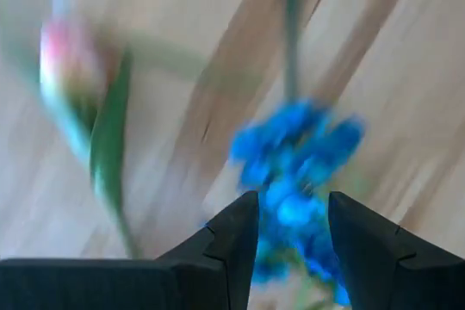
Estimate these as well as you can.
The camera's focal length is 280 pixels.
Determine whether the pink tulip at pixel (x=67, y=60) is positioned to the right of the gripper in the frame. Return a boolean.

false

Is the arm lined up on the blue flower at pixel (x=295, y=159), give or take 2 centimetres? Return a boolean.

true

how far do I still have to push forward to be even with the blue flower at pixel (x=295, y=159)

roughly 6.8 centimetres

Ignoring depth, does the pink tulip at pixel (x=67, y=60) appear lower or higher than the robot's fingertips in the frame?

higher

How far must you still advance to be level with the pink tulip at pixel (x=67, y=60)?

roughly 9.2 centimetres

